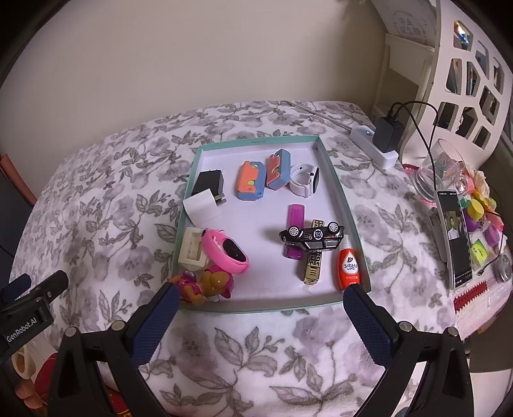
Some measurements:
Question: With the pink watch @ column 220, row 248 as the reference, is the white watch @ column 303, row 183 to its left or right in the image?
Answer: right

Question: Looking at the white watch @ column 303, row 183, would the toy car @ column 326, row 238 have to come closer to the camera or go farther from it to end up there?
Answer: farther

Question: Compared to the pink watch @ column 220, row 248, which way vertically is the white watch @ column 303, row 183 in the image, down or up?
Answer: up

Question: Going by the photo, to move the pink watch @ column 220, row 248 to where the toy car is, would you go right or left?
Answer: right

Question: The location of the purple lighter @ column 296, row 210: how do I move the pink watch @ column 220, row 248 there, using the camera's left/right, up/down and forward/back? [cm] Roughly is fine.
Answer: 10 cm to the right, then 5 cm up, then 6 cm forward

